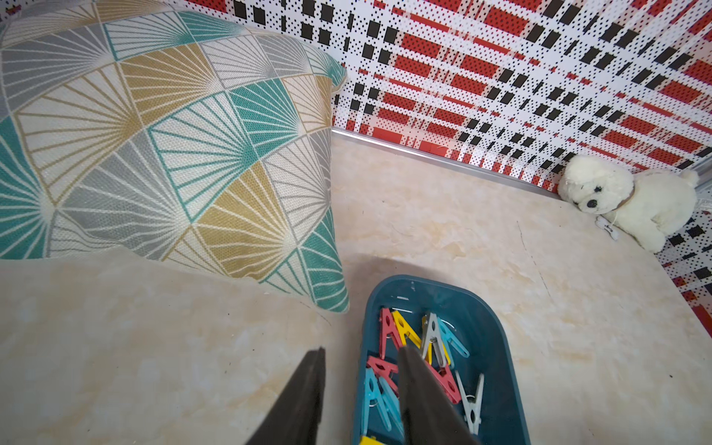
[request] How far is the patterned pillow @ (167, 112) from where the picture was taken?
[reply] 19.8 cm
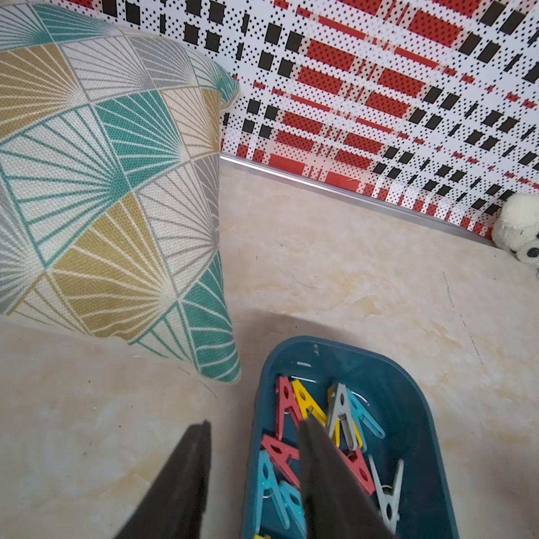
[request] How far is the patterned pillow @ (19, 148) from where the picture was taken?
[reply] 18.7 cm
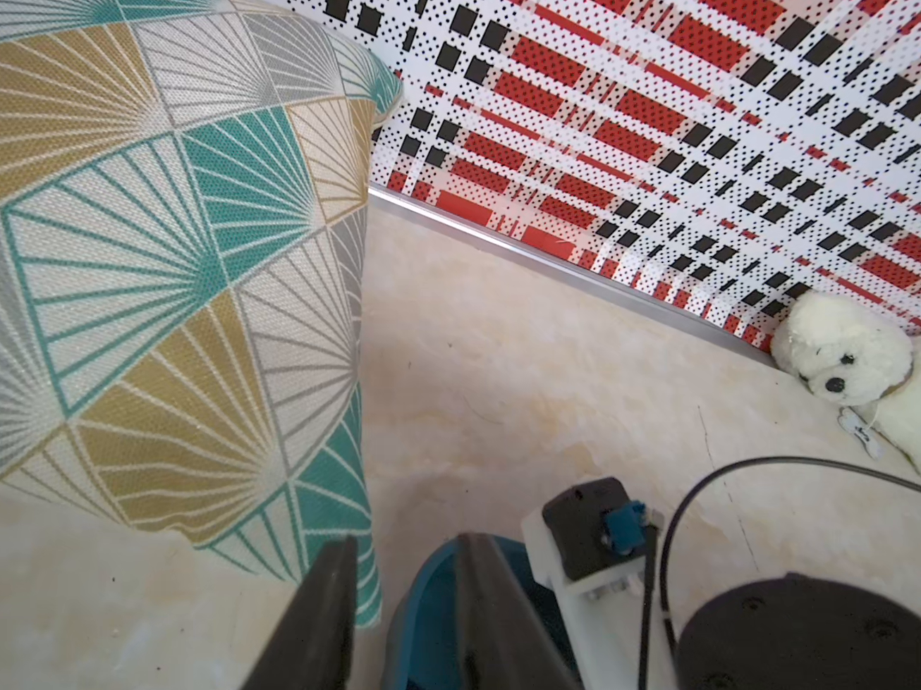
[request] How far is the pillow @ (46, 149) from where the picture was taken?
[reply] 18.3 cm
